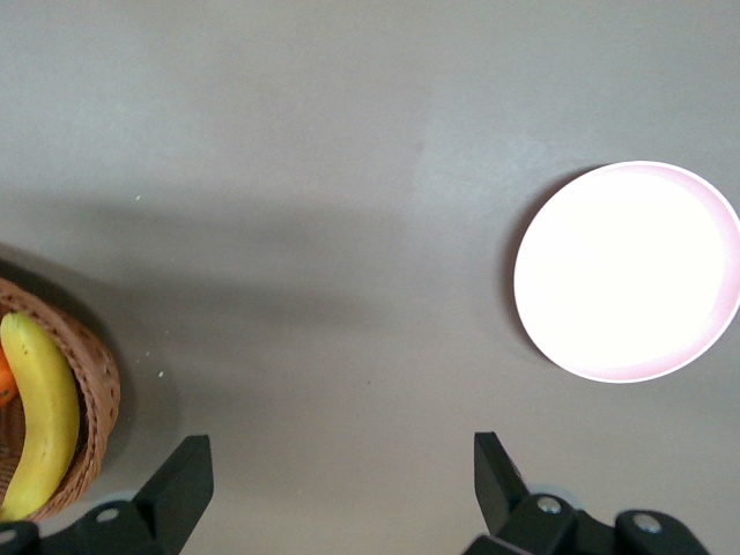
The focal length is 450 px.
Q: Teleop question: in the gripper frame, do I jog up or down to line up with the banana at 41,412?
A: Down.
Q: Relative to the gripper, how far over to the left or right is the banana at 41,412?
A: 0.296 m to the left.
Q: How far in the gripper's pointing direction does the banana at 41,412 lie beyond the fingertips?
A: 0.243 m.
